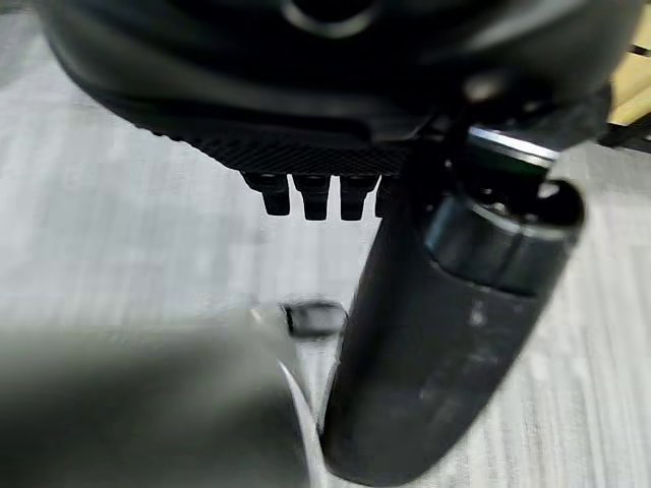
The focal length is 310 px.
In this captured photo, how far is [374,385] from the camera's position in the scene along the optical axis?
6.5cm

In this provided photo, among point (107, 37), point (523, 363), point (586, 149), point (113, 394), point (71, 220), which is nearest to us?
point (107, 37)

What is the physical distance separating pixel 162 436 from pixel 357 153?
0.367 feet

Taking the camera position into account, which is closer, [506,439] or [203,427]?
[203,427]

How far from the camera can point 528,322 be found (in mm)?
53

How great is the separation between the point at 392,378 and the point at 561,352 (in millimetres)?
822

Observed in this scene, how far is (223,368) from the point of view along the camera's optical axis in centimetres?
14.8

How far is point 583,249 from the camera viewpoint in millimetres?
774

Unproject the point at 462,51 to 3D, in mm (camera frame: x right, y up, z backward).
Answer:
(17, 28, -43)

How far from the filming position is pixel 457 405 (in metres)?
0.06

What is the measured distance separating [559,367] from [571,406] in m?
0.08

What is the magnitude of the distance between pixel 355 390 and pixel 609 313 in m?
0.94

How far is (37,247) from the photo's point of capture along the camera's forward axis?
0.56 meters

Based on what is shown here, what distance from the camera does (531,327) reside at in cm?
5.3

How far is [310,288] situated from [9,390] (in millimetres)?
530

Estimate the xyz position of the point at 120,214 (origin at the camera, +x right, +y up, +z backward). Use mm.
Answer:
(-431, 79, -603)

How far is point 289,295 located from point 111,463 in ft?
1.59

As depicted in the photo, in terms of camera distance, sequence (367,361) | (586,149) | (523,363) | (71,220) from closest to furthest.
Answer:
(367,361), (71,220), (523,363), (586,149)

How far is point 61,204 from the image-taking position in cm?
58.8

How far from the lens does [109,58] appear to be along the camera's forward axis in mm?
46

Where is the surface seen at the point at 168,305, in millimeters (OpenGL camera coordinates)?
(-319, -93, -570)

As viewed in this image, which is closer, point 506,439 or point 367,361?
point 367,361

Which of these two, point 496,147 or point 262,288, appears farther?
point 262,288
